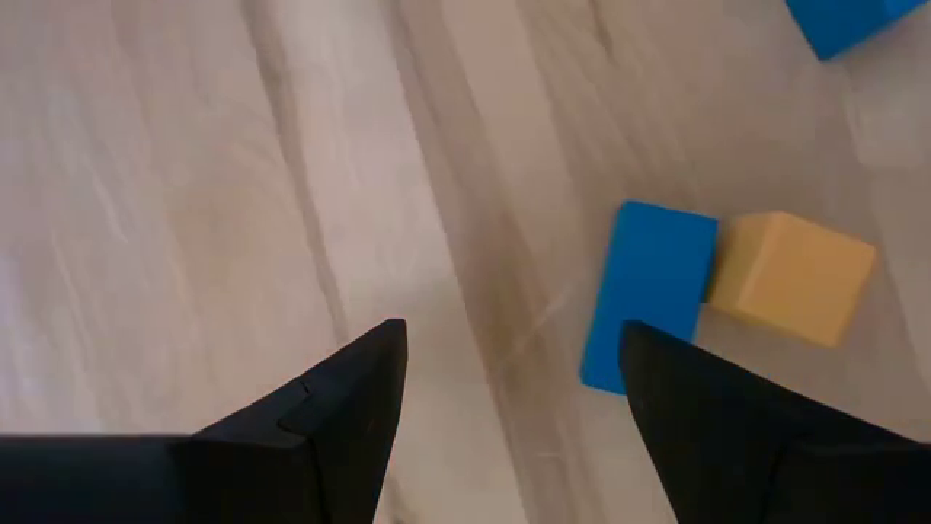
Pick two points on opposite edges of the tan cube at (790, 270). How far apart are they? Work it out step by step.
True size ≈ 3.1 cm
Edge pixels: (771, 329), (808, 219)
Size in the image = sqrt((808 - 771)^2 + (329 - 219)^2) = 116 px
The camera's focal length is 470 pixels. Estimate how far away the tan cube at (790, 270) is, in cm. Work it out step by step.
Distance = focal length * true size / size in the image = 470 * 3.1 / 116 = 12.6 cm
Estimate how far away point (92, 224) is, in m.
0.168
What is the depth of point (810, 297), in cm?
12.9
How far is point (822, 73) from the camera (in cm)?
15.5
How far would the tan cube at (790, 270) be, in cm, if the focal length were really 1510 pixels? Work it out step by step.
Distance = focal length * true size / size in the image = 1510 * 3.1 / 116 = 40.4 cm
